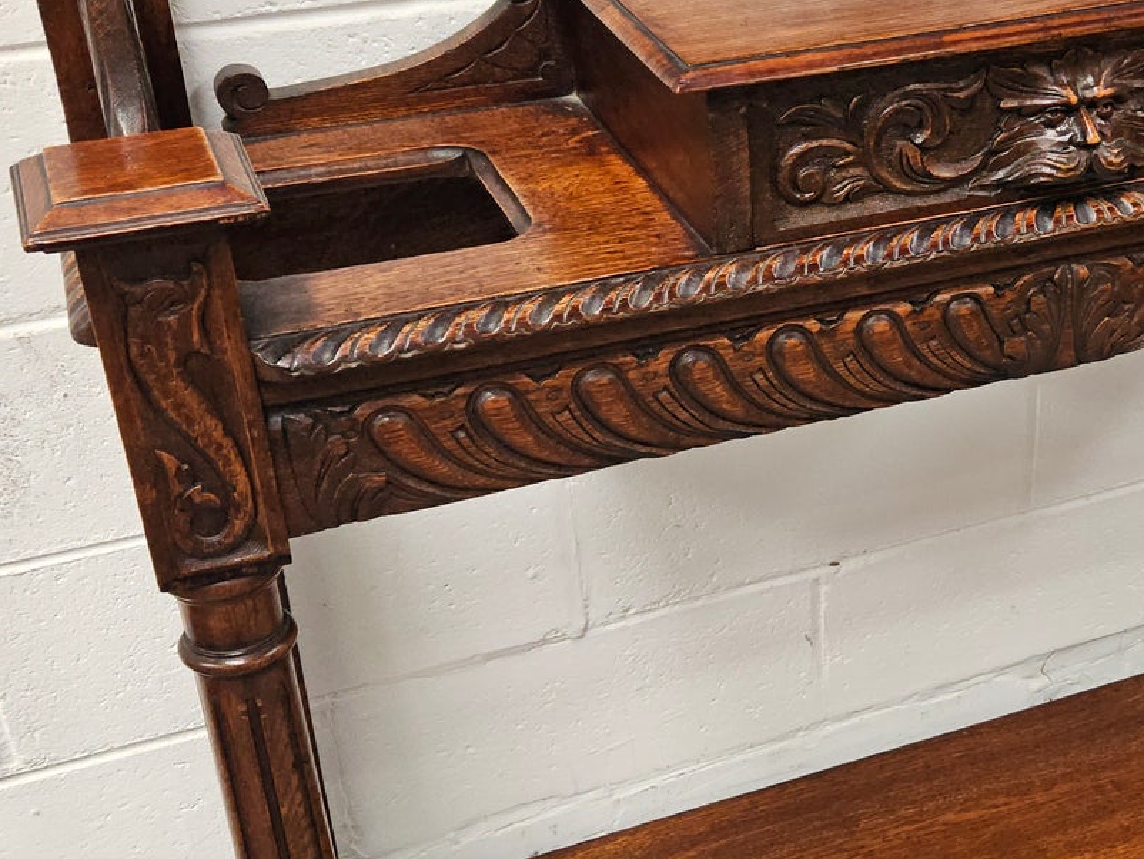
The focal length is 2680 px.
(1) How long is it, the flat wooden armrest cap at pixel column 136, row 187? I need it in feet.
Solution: 0.4
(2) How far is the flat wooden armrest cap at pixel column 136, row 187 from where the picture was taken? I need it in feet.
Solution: 4.4
